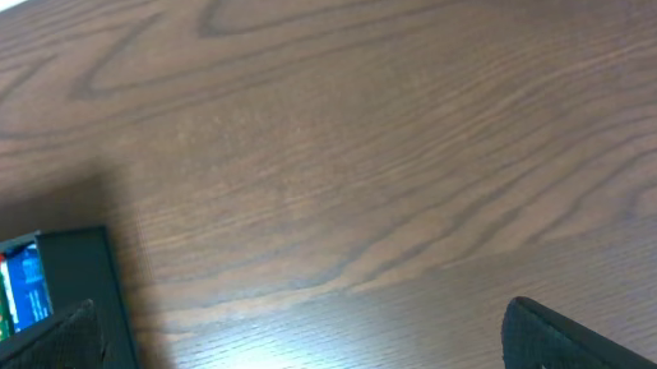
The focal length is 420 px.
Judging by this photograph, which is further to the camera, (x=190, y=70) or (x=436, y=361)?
(x=190, y=70)

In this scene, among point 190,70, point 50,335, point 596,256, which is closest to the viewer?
point 50,335

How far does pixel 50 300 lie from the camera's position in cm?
28.6

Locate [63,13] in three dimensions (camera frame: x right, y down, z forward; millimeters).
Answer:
(-254, -164, 372)

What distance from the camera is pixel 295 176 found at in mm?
348

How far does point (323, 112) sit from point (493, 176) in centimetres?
14.4

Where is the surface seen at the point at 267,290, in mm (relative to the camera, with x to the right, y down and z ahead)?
(-52, 90, 349)

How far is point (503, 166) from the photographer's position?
333 mm

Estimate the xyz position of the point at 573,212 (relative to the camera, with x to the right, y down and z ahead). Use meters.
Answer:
(0.185, 0.021, 0.328)

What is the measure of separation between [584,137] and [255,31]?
10.89 inches

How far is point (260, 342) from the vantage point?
34.8 centimetres

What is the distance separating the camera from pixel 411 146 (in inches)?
13.40

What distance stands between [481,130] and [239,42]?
215 millimetres

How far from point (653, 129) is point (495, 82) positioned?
0.384ft

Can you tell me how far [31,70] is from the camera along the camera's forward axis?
1.227 ft

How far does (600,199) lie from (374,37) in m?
0.214

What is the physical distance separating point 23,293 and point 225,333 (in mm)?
159

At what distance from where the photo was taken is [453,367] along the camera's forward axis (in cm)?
33.4

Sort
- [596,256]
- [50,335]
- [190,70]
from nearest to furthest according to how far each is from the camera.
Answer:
[50,335]
[596,256]
[190,70]

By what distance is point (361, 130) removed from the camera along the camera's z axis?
344 mm

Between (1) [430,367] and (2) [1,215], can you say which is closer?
(1) [430,367]

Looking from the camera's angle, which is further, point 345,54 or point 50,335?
point 345,54

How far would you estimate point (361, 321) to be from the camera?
0.341 metres
